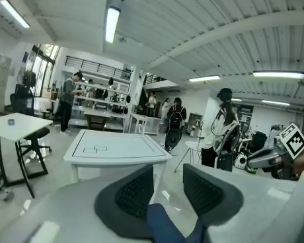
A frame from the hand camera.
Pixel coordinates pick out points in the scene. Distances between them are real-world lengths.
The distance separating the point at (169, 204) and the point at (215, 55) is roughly 3.20 m.
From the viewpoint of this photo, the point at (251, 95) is 3.05 m away.
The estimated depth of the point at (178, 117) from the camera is 2.30 m.
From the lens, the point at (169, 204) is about 1.07 m away.
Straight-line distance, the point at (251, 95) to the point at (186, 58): 3.49 m.
